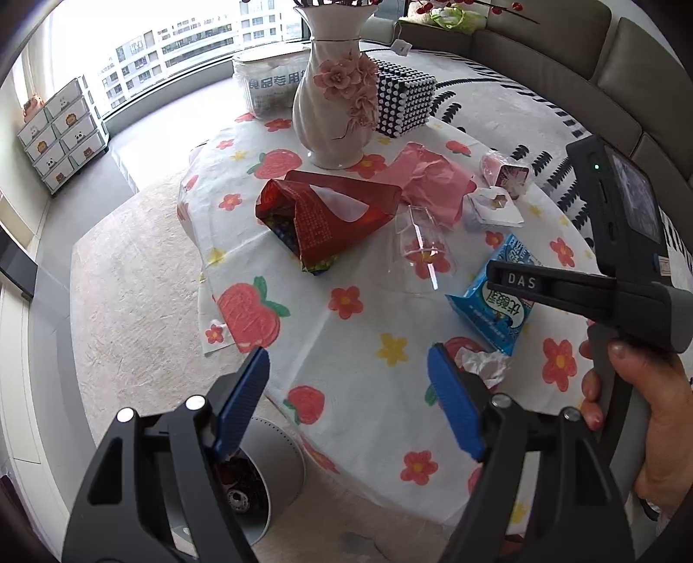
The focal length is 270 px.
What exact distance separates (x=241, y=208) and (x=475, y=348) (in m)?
0.326

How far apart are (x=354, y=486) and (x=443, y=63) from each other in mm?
1134

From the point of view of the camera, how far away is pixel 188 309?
26.31 inches

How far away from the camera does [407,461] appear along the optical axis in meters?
0.189

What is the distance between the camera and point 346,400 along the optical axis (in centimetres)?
21.6

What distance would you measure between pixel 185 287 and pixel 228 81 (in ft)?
7.119

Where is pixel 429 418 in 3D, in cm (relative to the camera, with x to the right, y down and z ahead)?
(7.3, 12.4, 20.9)

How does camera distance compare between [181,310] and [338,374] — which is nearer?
[338,374]

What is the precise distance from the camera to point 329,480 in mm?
478

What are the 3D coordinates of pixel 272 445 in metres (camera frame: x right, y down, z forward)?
(-0.130, 0.282, 0.381)

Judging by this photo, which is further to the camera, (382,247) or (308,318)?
(382,247)

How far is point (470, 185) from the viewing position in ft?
0.927

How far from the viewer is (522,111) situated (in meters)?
0.492

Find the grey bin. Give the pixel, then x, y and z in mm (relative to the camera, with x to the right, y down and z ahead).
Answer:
[268, 476], at (-108, 265, 277)

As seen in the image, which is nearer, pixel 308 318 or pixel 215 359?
pixel 308 318

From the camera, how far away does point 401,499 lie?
17.0 centimetres

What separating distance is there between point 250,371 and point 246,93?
536 mm

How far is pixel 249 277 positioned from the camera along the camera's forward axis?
27.3 cm

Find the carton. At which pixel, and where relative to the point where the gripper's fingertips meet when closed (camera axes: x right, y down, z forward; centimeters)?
[493, 303], offset (13.7, -1.4, 9.2)
